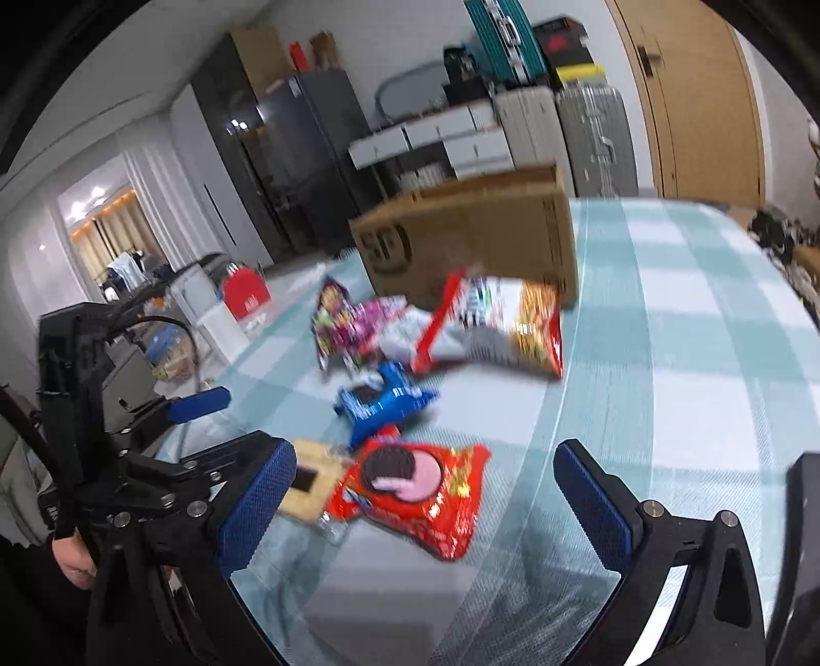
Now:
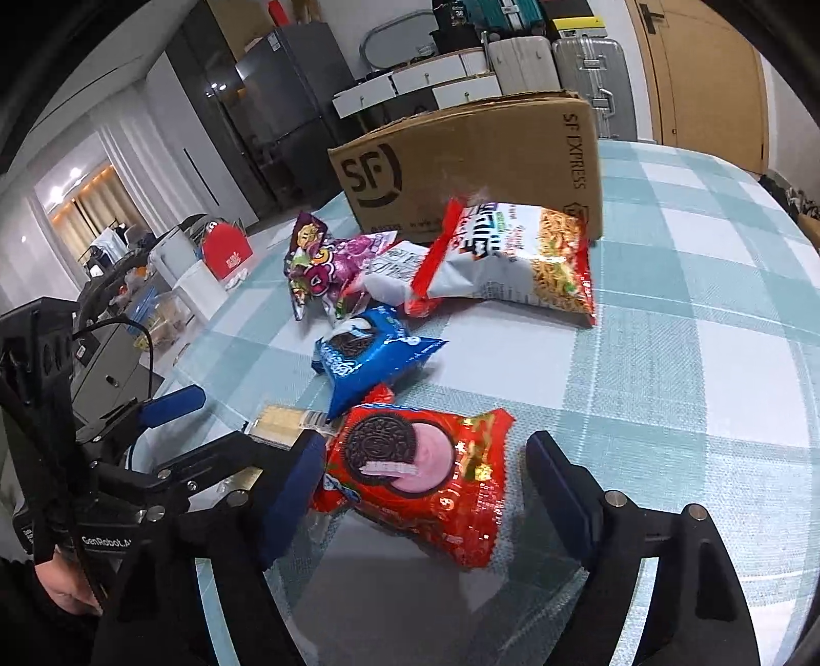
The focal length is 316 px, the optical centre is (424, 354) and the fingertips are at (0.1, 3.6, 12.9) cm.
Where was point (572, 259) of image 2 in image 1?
[544, 327]
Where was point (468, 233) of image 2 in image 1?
[461, 306]
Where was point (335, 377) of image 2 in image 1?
[355, 418]
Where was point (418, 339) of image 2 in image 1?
[420, 393]
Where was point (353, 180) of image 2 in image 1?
[370, 251]
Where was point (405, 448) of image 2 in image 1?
[407, 469]
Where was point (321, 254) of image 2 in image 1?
[343, 315]
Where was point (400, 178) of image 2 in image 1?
[410, 252]
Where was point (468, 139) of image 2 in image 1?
[465, 222]
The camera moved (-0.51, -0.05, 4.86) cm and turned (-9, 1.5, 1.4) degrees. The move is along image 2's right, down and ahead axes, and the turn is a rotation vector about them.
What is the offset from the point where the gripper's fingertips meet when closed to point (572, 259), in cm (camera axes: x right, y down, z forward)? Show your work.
Match in image 1: (544, 327)
Lens distortion: too large to triangulate
Depth ≈ 15.3 cm
Right of the camera ≈ 8.1 cm
Down from the camera ≈ -5.2 cm
From the fingertips = (right, down, depth) - fingertips = (8.1, -5.2, 15.3) - (0.1, 3.6, 12.9) = (8.0, -8.8, 2.4) cm
Between the fingers? no
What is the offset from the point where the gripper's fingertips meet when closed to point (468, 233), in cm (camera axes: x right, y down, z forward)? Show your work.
Match in image 1: (461, 306)
Lens distortion: too large to triangulate
Depth ≈ 17.0 cm
Right of the camera ≈ 2.5 cm
Down from the camera ≈ -6.9 cm
From the fingertips = (right, down, depth) - fingertips = (2.5, -6.9, 17.0) - (0.1, 3.6, 12.9) = (2.4, -10.5, 4.1) cm
Between the fingers? no
